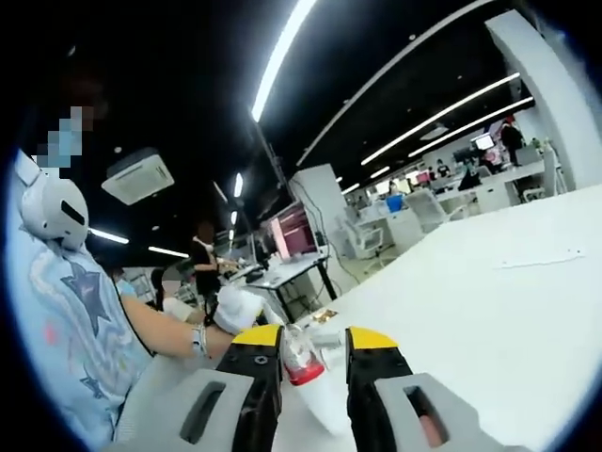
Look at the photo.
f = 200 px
* **closer one (the spot at column 436, row 111, the spot at column 321, row 368):** spot at column 321, row 368
* **the spot at column 364, row 217 depth estimate (centimeters):** 364.9
* **sensor-to-spot at column 387, row 356 distance (centimeters):** 7.2
